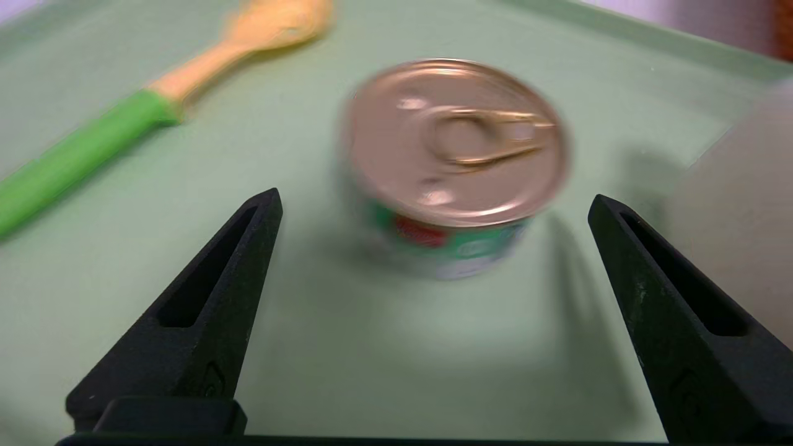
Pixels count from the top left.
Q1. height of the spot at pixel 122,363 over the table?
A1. 2.2 cm

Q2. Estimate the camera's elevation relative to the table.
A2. 9.3 cm

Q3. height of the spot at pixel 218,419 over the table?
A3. 2.9 cm

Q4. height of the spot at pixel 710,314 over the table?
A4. 1.8 cm

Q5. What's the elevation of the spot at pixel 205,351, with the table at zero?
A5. 1.8 cm

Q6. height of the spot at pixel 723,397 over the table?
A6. 2.5 cm

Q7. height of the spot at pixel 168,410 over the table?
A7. 2.9 cm

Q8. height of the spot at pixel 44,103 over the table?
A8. 0.0 cm

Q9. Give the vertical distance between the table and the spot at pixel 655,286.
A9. 1.7 cm

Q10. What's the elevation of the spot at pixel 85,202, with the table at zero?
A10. 0.0 cm

